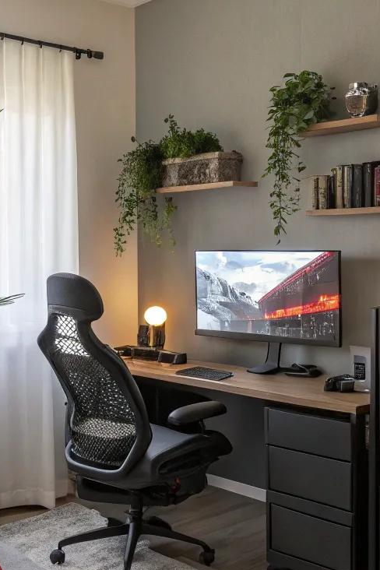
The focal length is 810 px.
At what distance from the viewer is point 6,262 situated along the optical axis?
13.5ft

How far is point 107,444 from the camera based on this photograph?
3.28 metres

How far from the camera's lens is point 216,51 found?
432cm

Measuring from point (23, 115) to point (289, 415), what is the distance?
6.97ft

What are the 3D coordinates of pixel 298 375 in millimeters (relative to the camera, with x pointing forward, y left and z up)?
(3719, -499, -419)

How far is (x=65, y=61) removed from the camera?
14.4ft

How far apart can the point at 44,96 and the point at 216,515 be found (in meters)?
2.33

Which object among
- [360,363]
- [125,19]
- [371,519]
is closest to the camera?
[371,519]

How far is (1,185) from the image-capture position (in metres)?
4.10

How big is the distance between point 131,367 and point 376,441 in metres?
1.60

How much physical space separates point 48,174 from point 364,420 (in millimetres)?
2176

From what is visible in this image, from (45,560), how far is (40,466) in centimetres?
81

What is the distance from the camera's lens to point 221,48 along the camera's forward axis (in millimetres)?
4286

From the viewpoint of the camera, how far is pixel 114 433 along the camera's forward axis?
3.25 metres

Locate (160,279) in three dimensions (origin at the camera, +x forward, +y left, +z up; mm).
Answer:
(4708, 174, 26)

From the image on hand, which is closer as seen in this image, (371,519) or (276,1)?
(371,519)

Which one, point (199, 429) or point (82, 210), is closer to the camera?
point (199, 429)

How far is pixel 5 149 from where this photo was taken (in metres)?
4.14

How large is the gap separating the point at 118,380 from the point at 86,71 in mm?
2197

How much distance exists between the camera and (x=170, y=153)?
14.2ft

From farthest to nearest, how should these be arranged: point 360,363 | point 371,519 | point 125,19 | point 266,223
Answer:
point 125,19
point 266,223
point 360,363
point 371,519

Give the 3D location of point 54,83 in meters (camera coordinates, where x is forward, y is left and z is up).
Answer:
(4.35, 0.72, 1.06)
